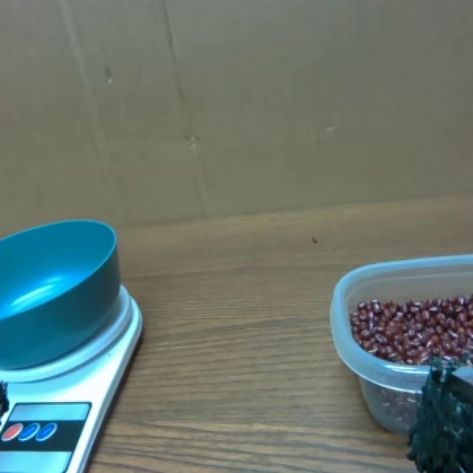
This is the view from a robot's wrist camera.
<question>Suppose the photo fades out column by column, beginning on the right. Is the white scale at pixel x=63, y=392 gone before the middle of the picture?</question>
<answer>No.</answer>
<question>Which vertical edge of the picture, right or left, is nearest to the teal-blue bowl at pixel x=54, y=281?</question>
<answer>Left.</answer>
